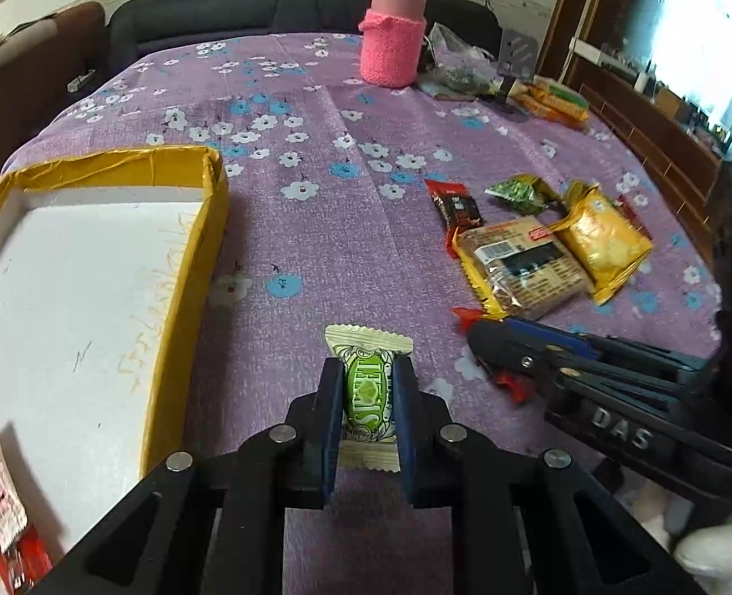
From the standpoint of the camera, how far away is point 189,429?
5.34 inches

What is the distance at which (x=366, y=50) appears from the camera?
0.365 metres

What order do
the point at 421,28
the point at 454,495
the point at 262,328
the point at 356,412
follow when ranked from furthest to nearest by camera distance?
the point at 421,28 → the point at 262,328 → the point at 356,412 → the point at 454,495

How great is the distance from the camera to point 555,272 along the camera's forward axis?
0.203 metres

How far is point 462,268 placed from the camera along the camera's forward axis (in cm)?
21.8

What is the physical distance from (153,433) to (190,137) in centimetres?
27.7

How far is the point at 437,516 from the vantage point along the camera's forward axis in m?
0.128

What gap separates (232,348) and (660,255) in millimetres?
400

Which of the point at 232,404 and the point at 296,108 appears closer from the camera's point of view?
the point at 232,404

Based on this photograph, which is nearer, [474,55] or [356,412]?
[356,412]

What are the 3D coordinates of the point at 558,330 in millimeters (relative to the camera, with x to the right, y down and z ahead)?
(97, 18, 152)

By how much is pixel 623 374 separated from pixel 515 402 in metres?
0.080

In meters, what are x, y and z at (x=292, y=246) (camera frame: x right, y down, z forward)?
(-0.046, -0.032, 0.209)

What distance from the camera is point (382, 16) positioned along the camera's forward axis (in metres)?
0.310

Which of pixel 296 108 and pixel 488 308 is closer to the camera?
pixel 488 308

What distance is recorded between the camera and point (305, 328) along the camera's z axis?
17.8 cm

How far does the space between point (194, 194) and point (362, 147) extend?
0.490 ft

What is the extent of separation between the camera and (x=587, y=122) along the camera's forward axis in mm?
447

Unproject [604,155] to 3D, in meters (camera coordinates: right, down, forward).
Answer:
(0.337, -0.195, 0.365)

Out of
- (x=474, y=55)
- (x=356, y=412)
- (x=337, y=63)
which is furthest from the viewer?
(x=474, y=55)

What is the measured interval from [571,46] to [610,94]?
0.296m

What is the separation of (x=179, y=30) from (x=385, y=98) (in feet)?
4.295

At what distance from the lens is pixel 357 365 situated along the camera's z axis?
0.123m
